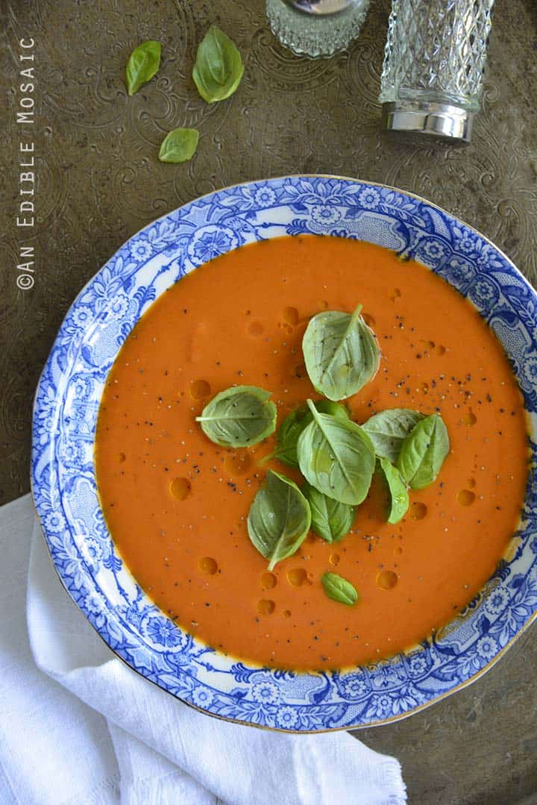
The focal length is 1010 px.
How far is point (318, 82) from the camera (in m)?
0.437
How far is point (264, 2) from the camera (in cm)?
43.7
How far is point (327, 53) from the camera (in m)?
0.436
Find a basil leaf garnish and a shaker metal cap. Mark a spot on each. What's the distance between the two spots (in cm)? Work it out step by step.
Basil leaf garnish: pixel (336, 457), depth: about 40.6 cm
Shaker metal cap: pixel (428, 119), depth: about 41.9 cm
Gap across the image: about 14.5 cm
Depth gap = 41.9 - 40.6 = 1.3 cm
Total distance = sqrt(gap across the image^2 + depth gap^2) = sqrt(14.5^2 + 1.3^2) = 14.6 cm
